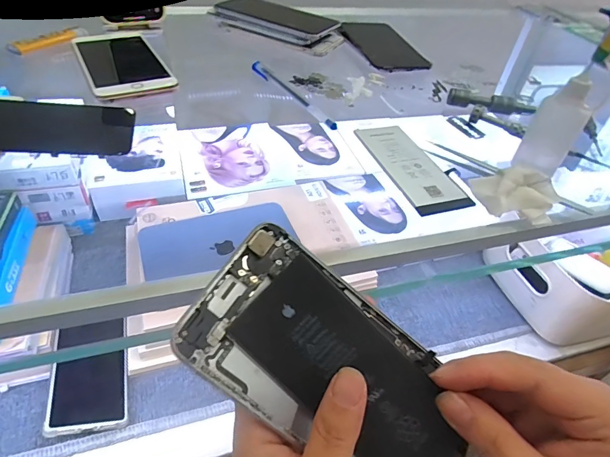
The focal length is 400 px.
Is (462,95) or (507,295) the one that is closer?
(462,95)

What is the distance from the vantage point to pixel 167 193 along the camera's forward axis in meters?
0.618

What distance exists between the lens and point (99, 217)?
2.043 feet

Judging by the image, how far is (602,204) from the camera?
54.4 centimetres

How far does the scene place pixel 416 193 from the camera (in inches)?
11.78

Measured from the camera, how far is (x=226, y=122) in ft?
2.530

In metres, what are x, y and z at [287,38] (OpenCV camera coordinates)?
(-0.022, -0.235, 0.488)

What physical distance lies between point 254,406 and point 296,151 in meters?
0.609

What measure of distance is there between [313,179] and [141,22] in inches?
12.98

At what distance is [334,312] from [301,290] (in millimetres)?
18

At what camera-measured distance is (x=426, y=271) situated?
254mm

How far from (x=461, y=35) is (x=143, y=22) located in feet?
2.462

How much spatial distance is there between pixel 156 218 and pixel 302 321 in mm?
417

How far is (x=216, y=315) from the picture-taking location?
0.176m

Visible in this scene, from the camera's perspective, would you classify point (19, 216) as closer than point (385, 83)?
No

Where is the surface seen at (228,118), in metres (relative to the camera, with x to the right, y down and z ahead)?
(-0.150, -0.217, 0.779)

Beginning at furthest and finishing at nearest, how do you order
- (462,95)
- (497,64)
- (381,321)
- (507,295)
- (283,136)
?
(497,64)
(283,136)
(507,295)
(462,95)
(381,321)

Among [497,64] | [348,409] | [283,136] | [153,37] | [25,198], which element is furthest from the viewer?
[497,64]

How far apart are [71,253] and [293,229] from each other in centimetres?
32.1

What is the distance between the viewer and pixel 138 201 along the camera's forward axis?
2.020ft

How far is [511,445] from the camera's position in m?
0.170

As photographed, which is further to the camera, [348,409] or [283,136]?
[283,136]

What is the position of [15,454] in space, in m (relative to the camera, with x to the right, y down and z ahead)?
(-0.288, 0.225, 0.394)
